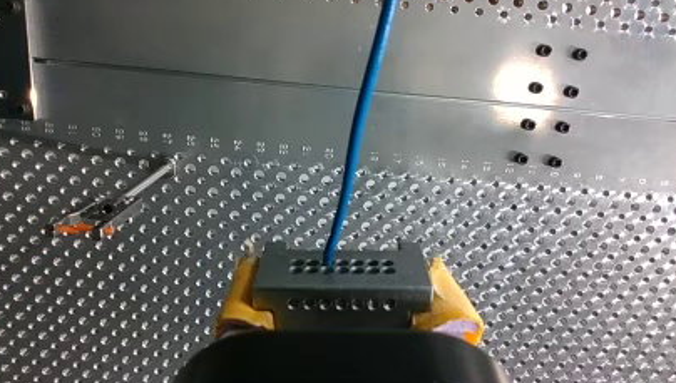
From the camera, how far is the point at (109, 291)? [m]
approx. 0.474 meters
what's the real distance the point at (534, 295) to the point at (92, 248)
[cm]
approx. 41.6 centimeters
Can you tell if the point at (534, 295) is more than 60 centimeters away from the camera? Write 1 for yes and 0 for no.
0
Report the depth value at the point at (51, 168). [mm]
approx. 441 millimeters
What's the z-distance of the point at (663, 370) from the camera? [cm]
approx. 50.7 centimeters
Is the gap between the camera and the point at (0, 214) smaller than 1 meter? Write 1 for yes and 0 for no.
1
